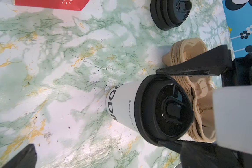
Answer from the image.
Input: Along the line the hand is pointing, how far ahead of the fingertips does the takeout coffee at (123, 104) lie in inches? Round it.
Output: 4 inches
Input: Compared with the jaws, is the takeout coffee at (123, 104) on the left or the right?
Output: right
